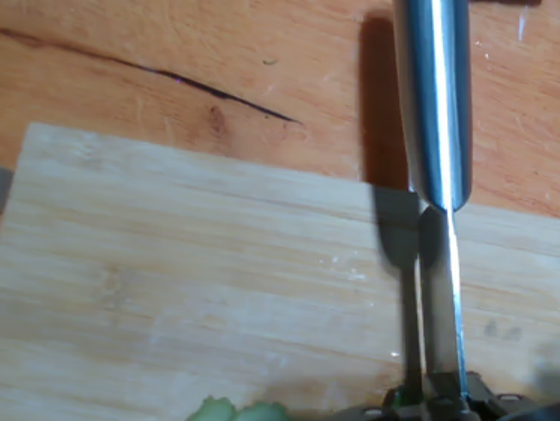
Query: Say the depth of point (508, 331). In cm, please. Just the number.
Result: 27.5
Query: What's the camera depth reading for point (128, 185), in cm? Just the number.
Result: 30.1
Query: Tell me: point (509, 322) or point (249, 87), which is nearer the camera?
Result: point (509, 322)
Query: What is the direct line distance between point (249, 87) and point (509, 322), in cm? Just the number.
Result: 15.8
